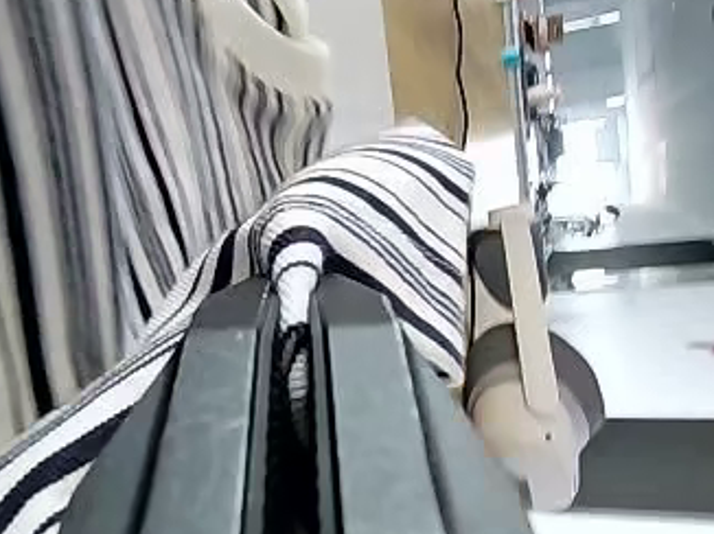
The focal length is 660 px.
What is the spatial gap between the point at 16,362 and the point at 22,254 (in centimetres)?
1.7

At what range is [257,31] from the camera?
19.3 centimetres

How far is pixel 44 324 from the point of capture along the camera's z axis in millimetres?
109

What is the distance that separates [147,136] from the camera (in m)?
0.14

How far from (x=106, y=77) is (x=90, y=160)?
0.02m

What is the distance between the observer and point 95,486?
62 millimetres

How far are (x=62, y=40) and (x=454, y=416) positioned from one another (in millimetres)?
101

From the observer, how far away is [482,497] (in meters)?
0.06

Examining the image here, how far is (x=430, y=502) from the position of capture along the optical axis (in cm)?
6.1

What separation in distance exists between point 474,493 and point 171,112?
0.12 meters

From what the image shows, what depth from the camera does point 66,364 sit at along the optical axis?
11.3 centimetres

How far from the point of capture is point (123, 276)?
0.430 feet

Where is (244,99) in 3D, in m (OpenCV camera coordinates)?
(-0.033, -0.049, 0.191)

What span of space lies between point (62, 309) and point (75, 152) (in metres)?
0.03

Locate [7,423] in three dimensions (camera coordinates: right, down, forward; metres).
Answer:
(-0.054, 0.024, 0.100)

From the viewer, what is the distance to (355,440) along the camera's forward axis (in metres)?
0.07

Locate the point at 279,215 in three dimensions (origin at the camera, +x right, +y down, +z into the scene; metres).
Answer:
(-0.014, -0.009, 0.117)
